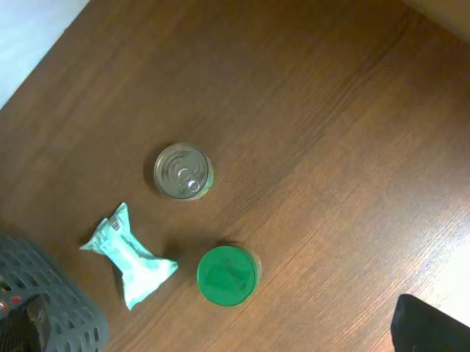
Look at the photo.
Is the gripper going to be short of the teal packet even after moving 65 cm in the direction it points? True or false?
false
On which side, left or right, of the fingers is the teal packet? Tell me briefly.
For alignment with the teal packet, the direction of travel is left.
